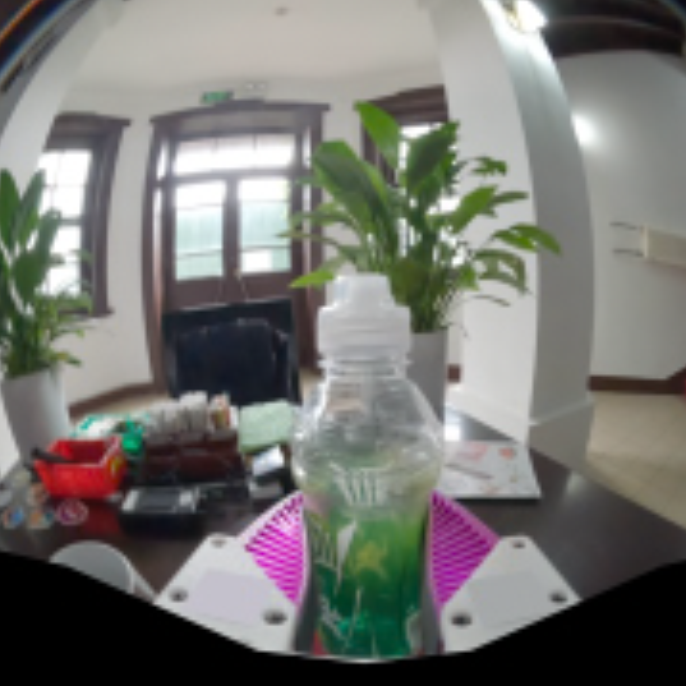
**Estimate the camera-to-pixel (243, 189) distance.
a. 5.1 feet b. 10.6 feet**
b

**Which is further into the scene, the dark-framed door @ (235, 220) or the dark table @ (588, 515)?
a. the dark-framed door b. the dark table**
a

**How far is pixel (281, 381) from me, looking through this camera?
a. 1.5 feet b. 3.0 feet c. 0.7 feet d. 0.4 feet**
b

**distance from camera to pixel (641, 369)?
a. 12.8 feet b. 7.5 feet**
b

